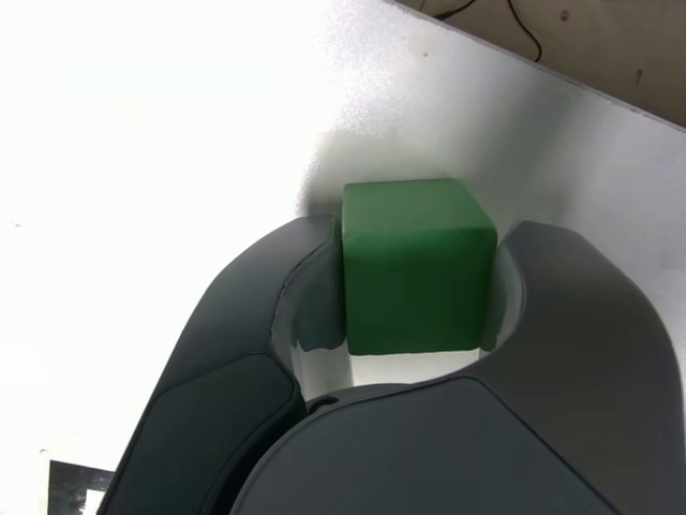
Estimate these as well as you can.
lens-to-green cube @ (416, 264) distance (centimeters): 10.4
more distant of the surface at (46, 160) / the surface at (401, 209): surface at (46, 160)
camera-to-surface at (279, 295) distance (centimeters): 8.7
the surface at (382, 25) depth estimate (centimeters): 11.7
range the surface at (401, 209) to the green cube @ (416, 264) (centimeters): 1.8
